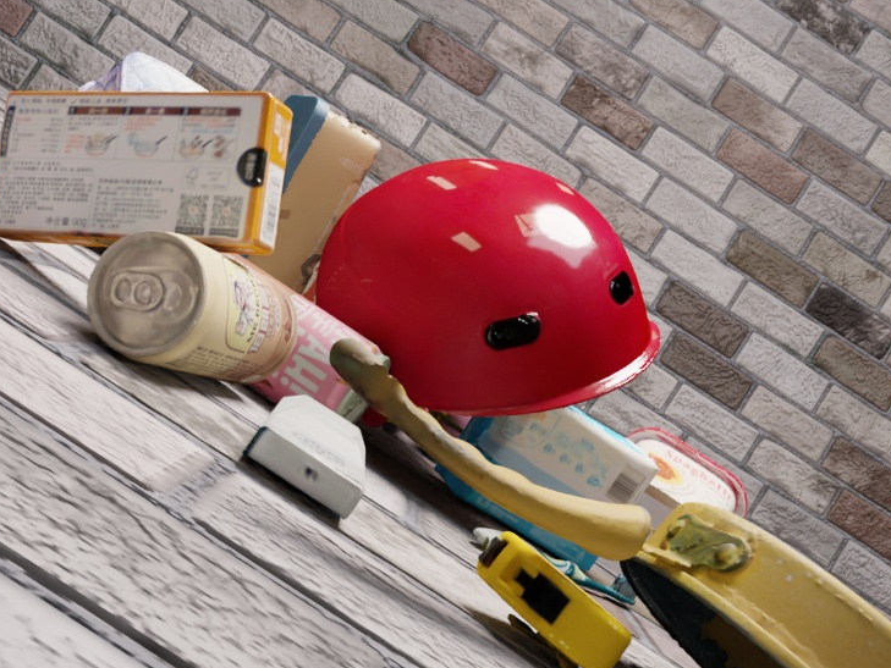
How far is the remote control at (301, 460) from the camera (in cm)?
48.6
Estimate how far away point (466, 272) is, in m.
0.636
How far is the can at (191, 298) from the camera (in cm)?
52.8
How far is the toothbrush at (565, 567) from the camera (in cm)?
65.3
